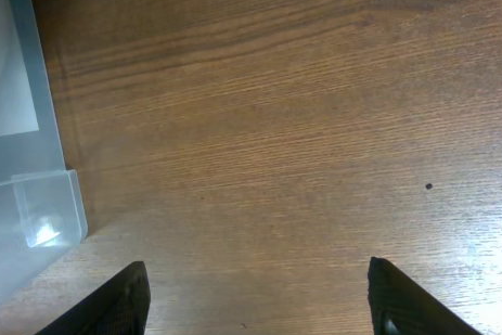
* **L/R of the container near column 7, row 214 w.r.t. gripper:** left
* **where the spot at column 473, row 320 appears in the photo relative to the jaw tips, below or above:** below
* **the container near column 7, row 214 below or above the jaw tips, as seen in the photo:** above
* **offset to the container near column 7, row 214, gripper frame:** left by 23.2 cm, down by 12.0 cm, forward by 20.2 cm
